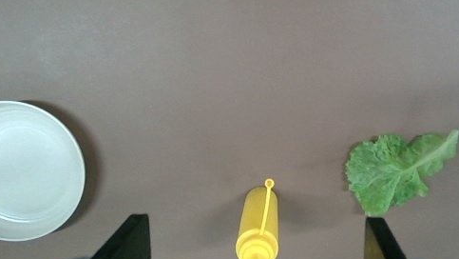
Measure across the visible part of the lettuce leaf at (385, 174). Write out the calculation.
Real span ≈ 13.5 cm
Opposite edges: (346, 178), (438, 171)
Span in the image = sqrt((438 - 346)^2 + (178 - 171)^2) = 92 px
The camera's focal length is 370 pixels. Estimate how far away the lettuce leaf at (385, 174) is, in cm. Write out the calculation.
Distance from the camera = focal length * real span / span in the image = 370 * 13.5 / 92 = 54.3 cm
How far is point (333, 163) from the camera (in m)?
0.549
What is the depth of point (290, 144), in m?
0.543
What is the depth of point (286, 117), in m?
0.539
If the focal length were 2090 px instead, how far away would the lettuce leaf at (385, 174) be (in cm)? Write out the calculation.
Distance from the camera = focal length * real span / span in the image = 2090 * 13.5 / 92 = 306.7 cm
